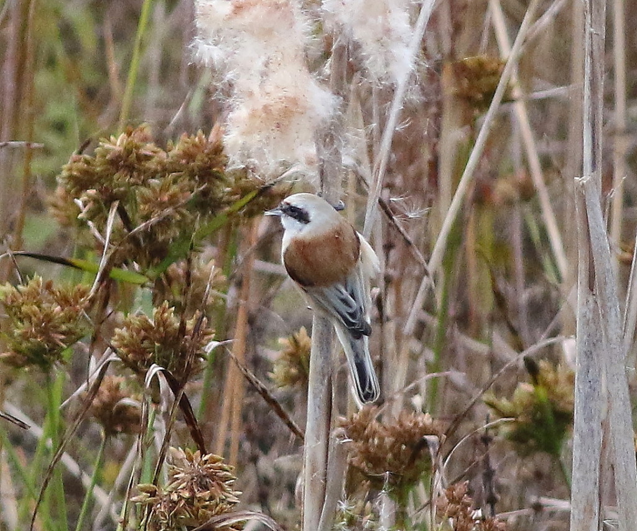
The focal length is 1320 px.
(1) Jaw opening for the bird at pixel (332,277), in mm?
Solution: That'd be about 39 mm.
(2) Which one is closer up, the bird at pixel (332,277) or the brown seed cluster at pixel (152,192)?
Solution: The brown seed cluster, by the look of it.
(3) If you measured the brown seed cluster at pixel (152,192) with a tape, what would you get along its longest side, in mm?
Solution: I'd guess 97 mm.
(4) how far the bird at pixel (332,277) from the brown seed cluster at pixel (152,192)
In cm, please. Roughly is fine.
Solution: It's about 12 cm.
